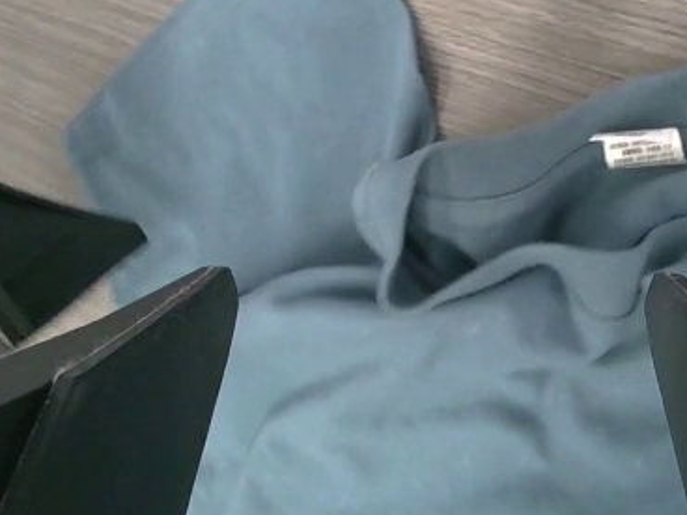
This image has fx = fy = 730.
### A stop to keep the small white label located at <635, 146> from being shoved away by the gripper should go on which side of the small white label located at <635, 146>, right or left, in the camera's view?
Right

### Which half of the photo, left or right, would you crop off to get rid of the small white label located at <635, 146>?
Right

